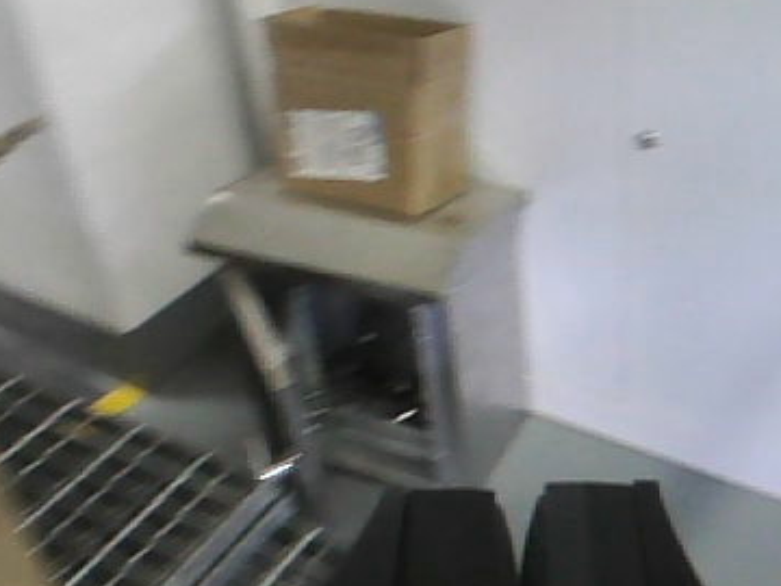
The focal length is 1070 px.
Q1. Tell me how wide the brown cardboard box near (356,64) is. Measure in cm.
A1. about 23 centimeters

